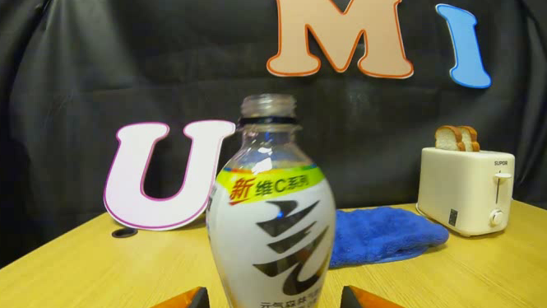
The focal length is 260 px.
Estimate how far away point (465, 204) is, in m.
0.34
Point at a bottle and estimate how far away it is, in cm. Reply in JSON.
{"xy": [271, 202], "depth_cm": 9.7}
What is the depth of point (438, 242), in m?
0.31
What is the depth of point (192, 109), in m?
0.54
